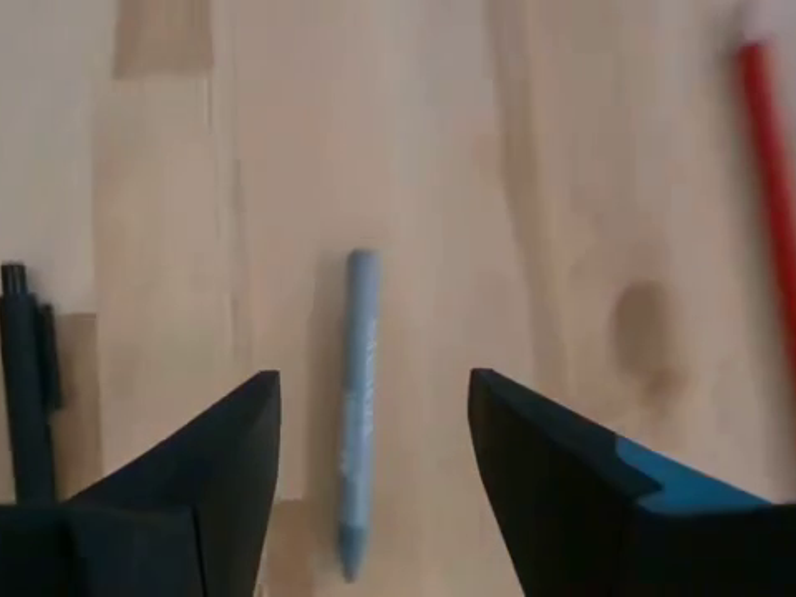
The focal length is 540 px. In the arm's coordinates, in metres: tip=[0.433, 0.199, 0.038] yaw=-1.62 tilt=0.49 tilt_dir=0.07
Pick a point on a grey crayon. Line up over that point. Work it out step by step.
Grey crayon: at (360, 407)
Going straight down, the gripper lands at: (377, 384)
Gap right in the image ≈ -0.004 m
Gap up in the image ≈ -0.006 m
Image right, in the arm's axes = (cos(yaw), sin(yaw)) = (cos(-1.62), sin(-1.62)) = (-0.049, -0.999)
Image up, in the arm's axes = (-sin(yaw), cos(yaw)) = (0.999, -0.049)
Move = gap right × image right + gap up × image up = -0.004 × (-0.049, -0.999) + (-0.006) × (0.999, -0.049) = (-0.006, 0.004) m
New position = tip + move = (0.433, 0.199) + (-0.006, 0.004) = (0.427, 0.203) m
Length of the move = √((-0.006)² + 0.004²) = 0.007 m
Lined up before moving (within 0.02 m)? 0.007 < 0.02, so yes
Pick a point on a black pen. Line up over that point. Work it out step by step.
Black pen: at (25, 390)
Going straight down, the gripper lands at: (377, 384)
Gap right in the image ≈ -0.093 m
Gap up in the image ≈ -0.002 m
Image right, in the arm's axes = (cos(yaw), sin(yaw)) = (cos(-1.62), sin(-1.62)) = (-0.049, -0.999)
Image up, in the arm's axes = (-sin(yaw), cos(yaw)) = (0.999, -0.049)
Move = gap right × image right + gap up × image up = -0.093 × (-0.049, -0.999) + (-0.002) × (0.999, -0.049) = (0.003, 0.093) m
New position = tip + move = (0.433, 0.199) + (0.003, 0.093) = (0.436, 0.292) m
Length of the move = √(0.003² + 0.093²) = 0.093 m
Lined up before moving (within 0.02 m)? 0.093 ≥ 0.02, so no
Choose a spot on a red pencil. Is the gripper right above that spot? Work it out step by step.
Red pencil: at (788, 249)
Going straight down, the gripper lands at: (377, 384)
Gap right in the image ≈ 0.112 m
Gap up in the image ≈ 0.036 m
Image right, in the arm's axes = (cos(yaw), sin(yaw)) = (cos(-1.62), sin(-1.62)) = (-0.049, -0.999)
Image up, in the arm's axes = (-sin(yaw), cos(yaw)) = (0.999, -0.049)
Move = gap right × image right + gap up × image up = 0.112 × (-0.049, -0.999) + 0.036 × (0.999, -0.049) = (0.030, -0.114) m
New position = tip + move = (0.433, 0.199) + (0.030, -0.114) = (0.463, 0.085) m
Length of the move = √(0.030² + (-0.114)²) = 0.118 m
Lined up (within 0.02 m)? 0.118 ≥ 0.02, so no
